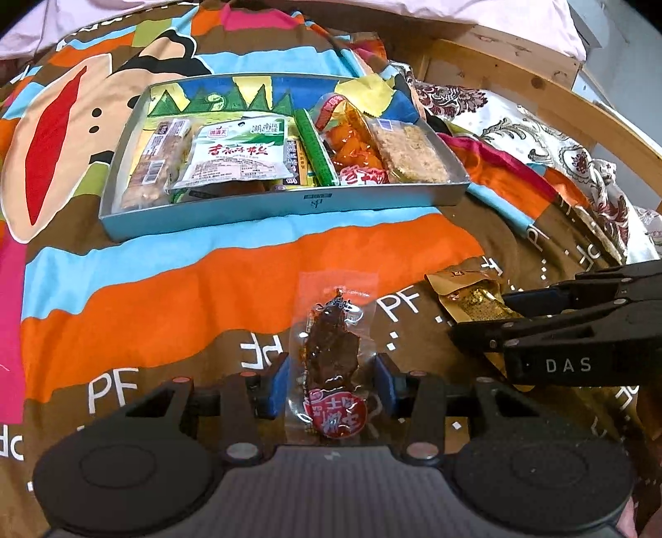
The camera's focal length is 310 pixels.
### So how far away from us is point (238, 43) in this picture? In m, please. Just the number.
0.359

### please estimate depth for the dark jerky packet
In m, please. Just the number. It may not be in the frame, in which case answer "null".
0.152

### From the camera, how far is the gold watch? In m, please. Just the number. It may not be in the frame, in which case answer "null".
null

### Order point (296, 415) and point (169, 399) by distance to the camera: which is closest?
point (169, 399)

